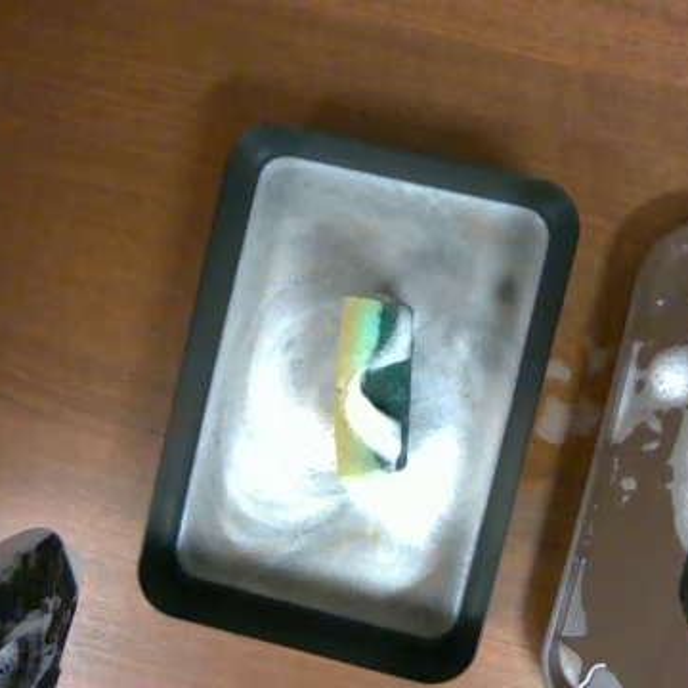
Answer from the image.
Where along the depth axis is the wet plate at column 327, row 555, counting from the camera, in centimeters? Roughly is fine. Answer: about 36 centimeters
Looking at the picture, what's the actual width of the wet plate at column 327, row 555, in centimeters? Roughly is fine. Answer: about 19 centimeters
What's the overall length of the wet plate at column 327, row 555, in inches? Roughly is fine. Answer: about 11 inches
